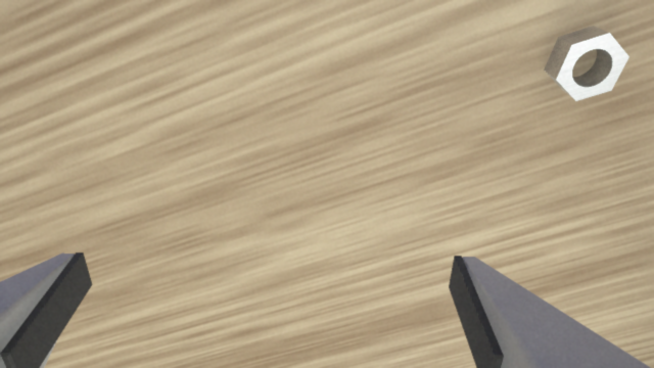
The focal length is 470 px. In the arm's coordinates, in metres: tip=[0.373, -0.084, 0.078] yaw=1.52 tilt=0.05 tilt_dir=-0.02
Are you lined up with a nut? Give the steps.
Nut: at (600, 69)
Spot straight below the gripper: (297, 72)
Gap right in the image ~ 0.133 m
Gap up in the image ~ 0.005 m
Image right, in the arm's axes = (cos(yaw), sin(yaw)) = (cos(1.52), sin(1.52)) = (0.051, 0.999)
Image up, in the arm's axes = (-sin(yaw), cos(yaw)) = (-0.999, 0.051)
Move = gap right * image right + gap up * image up = 0.133 * (0.051, 0.999) + 0.005 * (-0.999, 0.051) = (0.002, 0.133) m
Goal = tip + move = (0.373, -0.084) + (0.002, 0.133) = (0.375, 0.049) m
Length of the move = sqrt(0.002**2 + 0.133**2) = 0.133 m
Lined up (within 0.02 m)? 0.133 >= 0.02, so no
